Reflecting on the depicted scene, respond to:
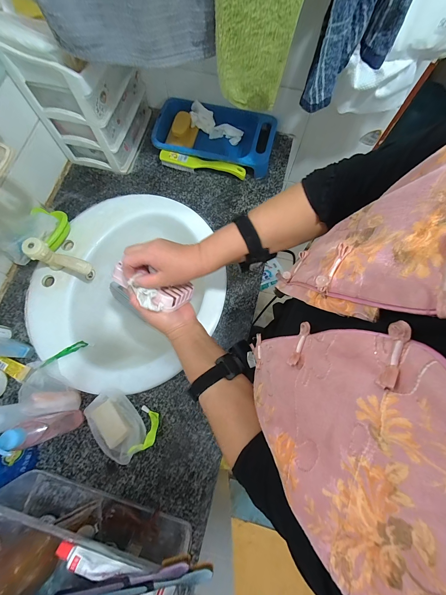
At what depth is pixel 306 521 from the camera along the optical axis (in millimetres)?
159

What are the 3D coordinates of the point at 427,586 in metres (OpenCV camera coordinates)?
(0.088, 0.124, 0.107)

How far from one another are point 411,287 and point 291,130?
0.749m

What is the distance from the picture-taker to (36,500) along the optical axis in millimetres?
476

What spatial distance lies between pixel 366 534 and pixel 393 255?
0.541 ft

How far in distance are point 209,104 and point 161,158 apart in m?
0.216

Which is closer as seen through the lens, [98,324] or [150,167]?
[98,324]

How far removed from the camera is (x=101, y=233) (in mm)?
632

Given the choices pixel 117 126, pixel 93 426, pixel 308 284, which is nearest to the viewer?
pixel 308 284

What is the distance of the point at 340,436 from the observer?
0.162m

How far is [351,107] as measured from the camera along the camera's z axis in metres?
0.539

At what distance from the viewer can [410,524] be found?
4.69 inches

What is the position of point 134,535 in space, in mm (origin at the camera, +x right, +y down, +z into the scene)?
(-157, 421, 442)

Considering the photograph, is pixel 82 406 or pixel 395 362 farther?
pixel 82 406

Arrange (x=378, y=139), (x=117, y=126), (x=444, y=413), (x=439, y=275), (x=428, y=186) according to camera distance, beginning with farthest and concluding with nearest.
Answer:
(x=378, y=139)
(x=117, y=126)
(x=428, y=186)
(x=439, y=275)
(x=444, y=413)

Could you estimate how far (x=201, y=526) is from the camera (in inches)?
18.33

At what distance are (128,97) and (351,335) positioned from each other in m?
0.782

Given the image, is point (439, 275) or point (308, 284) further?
point (308, 284)

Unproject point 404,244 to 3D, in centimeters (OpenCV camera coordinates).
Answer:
(12.3, -3.6, 16.9)

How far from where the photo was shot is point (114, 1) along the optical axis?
364mm

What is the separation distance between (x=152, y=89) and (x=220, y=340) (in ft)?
2.375

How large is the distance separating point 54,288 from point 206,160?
504 millimetres

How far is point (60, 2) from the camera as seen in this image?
0.373 meters
